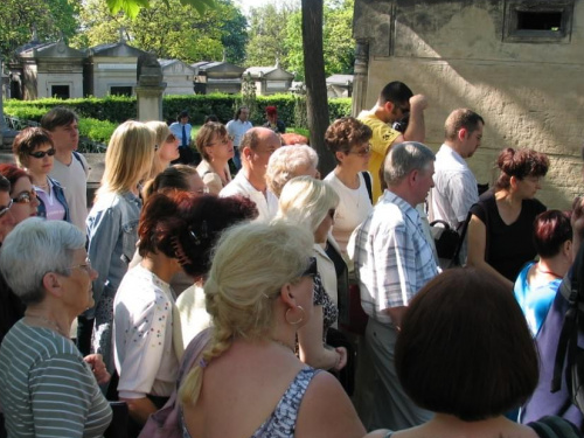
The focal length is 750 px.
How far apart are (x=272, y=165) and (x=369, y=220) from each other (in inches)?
33.1

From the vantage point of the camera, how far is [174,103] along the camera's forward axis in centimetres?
3463

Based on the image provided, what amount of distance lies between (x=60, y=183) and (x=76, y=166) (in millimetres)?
320

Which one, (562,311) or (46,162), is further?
(46,162)

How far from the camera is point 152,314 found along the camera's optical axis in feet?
9.67

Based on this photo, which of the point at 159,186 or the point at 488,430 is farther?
the point at 159,186

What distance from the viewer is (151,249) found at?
10.3 feet

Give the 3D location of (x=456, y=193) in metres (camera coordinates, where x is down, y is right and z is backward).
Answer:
(-0.18, 1.15, -5.24)

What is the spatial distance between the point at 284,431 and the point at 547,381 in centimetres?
136

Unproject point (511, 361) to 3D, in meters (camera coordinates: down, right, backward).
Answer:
(0.36, 0.55, -1.87)

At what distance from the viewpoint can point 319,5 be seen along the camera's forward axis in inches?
337

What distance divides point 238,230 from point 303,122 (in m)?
28.5

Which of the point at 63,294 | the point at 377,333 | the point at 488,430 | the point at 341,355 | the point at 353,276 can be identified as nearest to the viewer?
the point at 488,430

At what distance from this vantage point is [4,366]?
2555 mm

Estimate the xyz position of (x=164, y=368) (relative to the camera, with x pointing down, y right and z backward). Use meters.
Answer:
(0.59, -0.51, -2.97)

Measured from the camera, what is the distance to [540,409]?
9.82ft

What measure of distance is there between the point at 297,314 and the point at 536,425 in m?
0.77

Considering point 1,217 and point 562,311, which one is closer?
point 562,311

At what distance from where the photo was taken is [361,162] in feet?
16.7

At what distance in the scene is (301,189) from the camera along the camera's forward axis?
3688 millimetres

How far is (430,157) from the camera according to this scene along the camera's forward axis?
4.02m

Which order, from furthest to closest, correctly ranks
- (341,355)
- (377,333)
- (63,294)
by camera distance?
(377,333), (341,355), (63,294)

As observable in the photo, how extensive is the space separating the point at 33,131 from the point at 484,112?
362 cm
